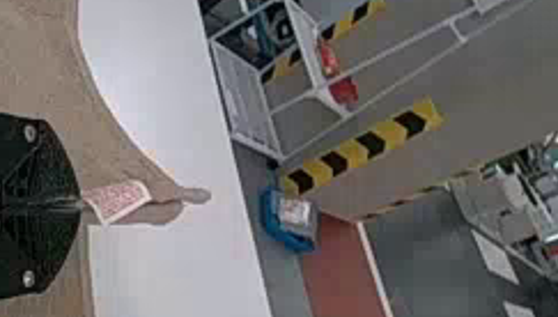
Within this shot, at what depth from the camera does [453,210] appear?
6066 millimetres

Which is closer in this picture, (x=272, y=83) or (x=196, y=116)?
(x=196, y=116)

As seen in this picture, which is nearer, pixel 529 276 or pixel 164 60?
pixel 164 60

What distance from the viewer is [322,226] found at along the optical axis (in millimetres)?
2658

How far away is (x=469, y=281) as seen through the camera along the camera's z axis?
504.1 cm

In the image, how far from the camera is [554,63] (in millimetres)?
2003

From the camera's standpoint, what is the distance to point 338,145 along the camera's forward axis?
90.90 inches

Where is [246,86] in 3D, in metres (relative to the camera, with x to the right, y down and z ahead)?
(-0.163, -0.351, 2.488)

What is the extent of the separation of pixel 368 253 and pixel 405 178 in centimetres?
63.8

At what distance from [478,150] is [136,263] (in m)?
2.436

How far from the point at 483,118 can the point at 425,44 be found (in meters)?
0.408

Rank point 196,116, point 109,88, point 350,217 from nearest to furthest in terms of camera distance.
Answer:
point 109,88
point 196,116
point 350,217

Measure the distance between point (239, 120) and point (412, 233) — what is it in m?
2.325

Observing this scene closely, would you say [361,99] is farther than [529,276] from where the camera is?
No

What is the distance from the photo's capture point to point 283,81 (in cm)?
261.9

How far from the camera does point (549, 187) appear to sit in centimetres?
1160.2

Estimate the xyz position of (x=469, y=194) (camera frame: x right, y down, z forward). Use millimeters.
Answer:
(2432, 470, 6545)

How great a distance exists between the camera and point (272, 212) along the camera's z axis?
7.074ft

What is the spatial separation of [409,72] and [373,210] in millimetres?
953

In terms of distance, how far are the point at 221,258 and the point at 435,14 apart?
2.074 meters

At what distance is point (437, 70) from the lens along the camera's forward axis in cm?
215.1

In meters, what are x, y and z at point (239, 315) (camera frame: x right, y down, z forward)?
(-0.034, 0.134, 0.414)

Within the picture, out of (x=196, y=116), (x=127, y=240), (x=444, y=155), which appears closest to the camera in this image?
(x=127, y=240)
